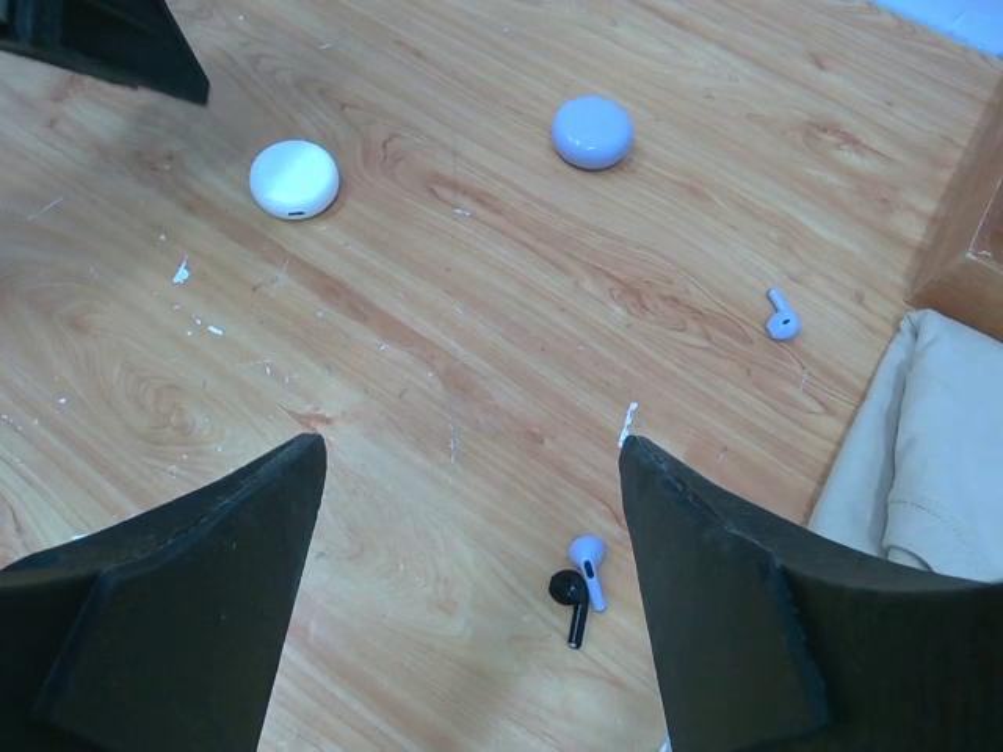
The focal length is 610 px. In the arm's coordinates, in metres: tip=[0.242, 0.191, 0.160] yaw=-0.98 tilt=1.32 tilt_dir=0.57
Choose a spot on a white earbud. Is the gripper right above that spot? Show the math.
White earbud: at (785, 325)
Spot straight below the gripper: (460, 552)
Error right in the picture ≈ 0.173 m
Error up in the picture ≈ 0.118 m
Picture right, in the arm's axes = (cos(yaw), sin(yaw)) = (cos(-0.98), sin(-0.98)) = (0.557, -0.830)
Picture up, in the arm's axes = (-sin(yaw), cos(yaw)) = (0.830, 0.557)
Move = error right × picture right + error up × picture up = 0.173 × (0.557, -0.830) + 0.118 × (0.830, 0.557) = (0.194, -0.078) m
Target = tip + move = (0.242, 0.191) + (0.194, -0.078) = (0.436, 0.113) m
Length of the move = √(0.194² + (-0.078)²) = 0.209 m
Lined up (within 0.02 m)? 0.209 ≥ 0.02, so no
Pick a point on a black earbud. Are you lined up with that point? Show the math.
Black earbud: at (569, 588)
Spot straight below the gripper: (460, 552)
Error right in the picture ≈ 0.049 m
Error up in the picture ≈ -0.016 m
Picture right, in the arm's axes = (cos(yaw), sin(yaw)) = (cos(-0.98), sin(-0.98)) = (0.557, -0.830)
Picture up, in the arm's axes = (-sin(yaw), cos(yaw)) = (0.830, 0.557)
Move = error right × picture right + error up × picture up = 0.049 × (0.557, -0.830) + (-0.016) × (0.830, 0.557) = (0.014, -0.050) m
Target = tip + move = (0.242, 0.191) + (0.014, -0.050) = (0.256, 0.141) m
Length of the move = √(0.014² + (-0.050)²) = 0.052 m
Lined up (within 0.02 m)? 0.052 ≥ 0.02, so no
